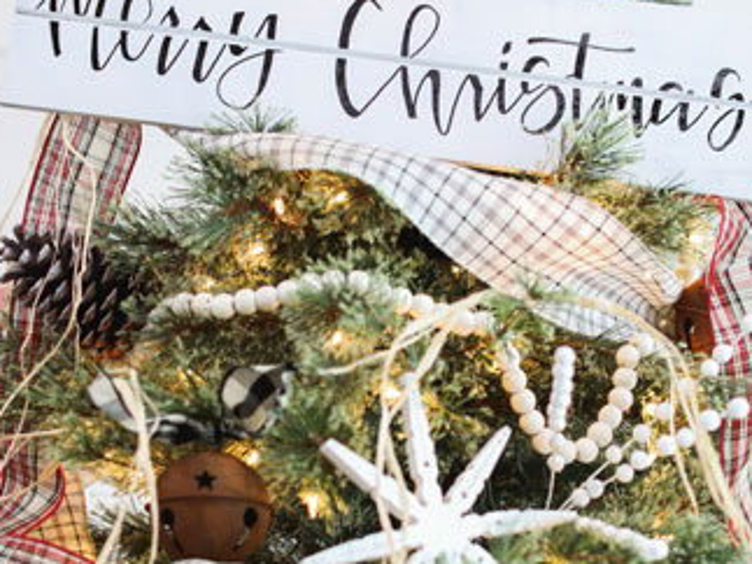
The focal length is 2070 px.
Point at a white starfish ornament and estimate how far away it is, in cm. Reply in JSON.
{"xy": [448, 534], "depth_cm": 108.7}
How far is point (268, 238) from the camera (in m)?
1.253
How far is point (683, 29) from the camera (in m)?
1.271
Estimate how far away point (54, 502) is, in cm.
122.3
